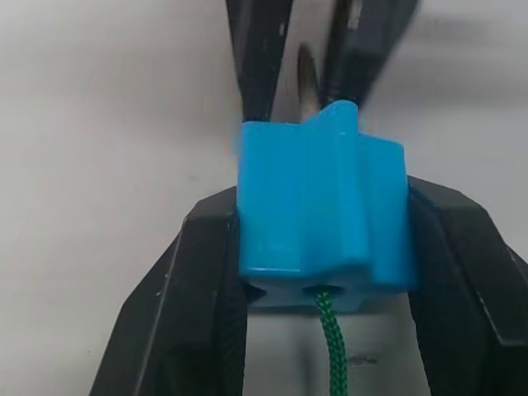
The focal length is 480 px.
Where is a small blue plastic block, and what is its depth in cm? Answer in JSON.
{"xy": [322, 208], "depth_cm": 7.8}
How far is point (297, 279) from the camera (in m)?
0.076
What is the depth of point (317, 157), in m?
0.084
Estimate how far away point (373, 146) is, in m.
0.087
